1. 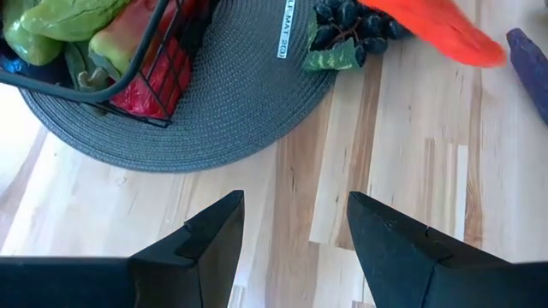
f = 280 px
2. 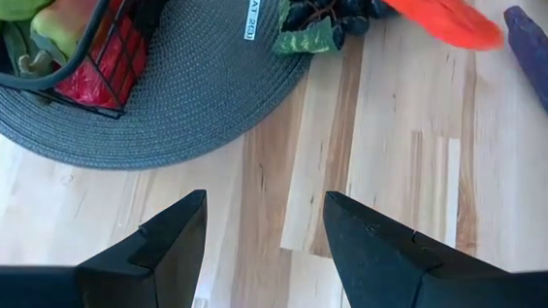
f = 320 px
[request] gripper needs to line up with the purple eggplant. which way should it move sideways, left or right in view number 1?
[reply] right
